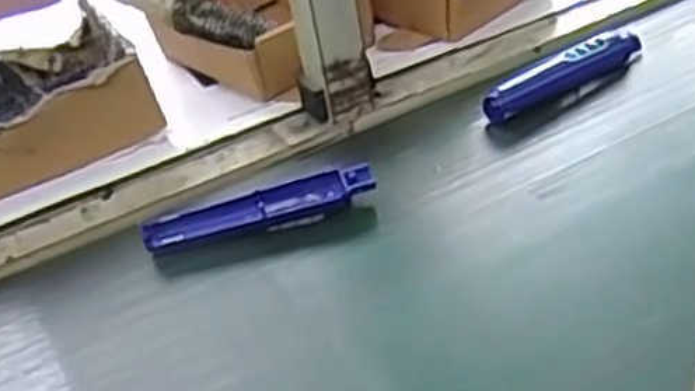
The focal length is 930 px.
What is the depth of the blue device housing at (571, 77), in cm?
81.1
